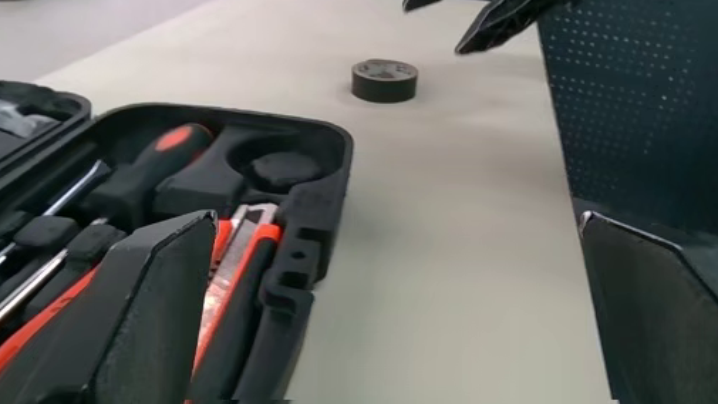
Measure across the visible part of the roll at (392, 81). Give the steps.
Real span ≈ 4.9 cm
Opposite edges: (351, 81), (417, 81)
Span in pixels = 417 - 351 = 66 px
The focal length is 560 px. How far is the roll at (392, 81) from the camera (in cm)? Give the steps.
Distance from the camera = focal length × real span / span in pixels = 560 × 4.9 / 66 = 41.6 cm
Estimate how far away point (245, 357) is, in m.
0.175
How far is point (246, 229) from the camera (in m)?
0.235
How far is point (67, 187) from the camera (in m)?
0.260
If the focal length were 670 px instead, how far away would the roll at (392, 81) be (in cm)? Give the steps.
Distance from the camera = focal length × real span / span in pixels = 670 × 4.9 / 66 = 49.7 cm
